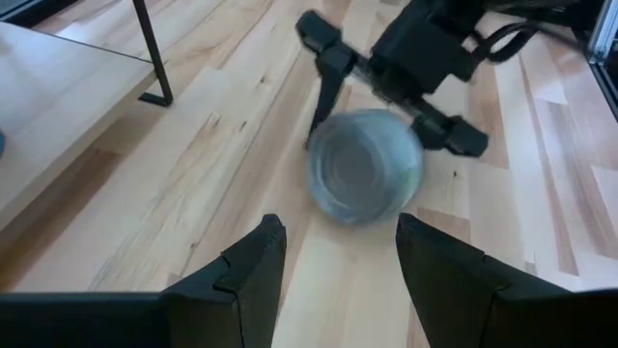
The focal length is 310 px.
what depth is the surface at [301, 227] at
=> about 25.4 centimeters
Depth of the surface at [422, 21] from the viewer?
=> about 20.6 centimeters
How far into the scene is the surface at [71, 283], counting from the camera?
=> about 21.1 centimeters
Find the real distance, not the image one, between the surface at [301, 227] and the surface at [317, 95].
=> about 17.1 centimeters
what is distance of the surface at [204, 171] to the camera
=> about 27.9 centimeters
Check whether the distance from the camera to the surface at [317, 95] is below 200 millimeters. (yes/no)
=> no
